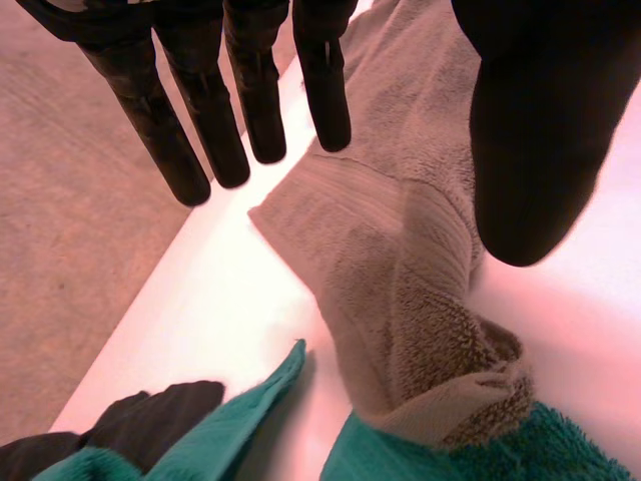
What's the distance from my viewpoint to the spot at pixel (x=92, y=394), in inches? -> 20.5 inches.
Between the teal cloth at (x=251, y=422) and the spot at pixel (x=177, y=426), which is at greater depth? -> The spot at pixel (x=177, y=426).
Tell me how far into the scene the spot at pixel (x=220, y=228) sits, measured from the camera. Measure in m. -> 0.548 metres.
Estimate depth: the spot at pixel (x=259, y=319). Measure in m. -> 0.322 metres.
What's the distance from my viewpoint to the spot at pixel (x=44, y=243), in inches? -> 22.5 inches.
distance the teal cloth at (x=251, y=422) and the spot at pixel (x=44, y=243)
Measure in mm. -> 536 millimetres.
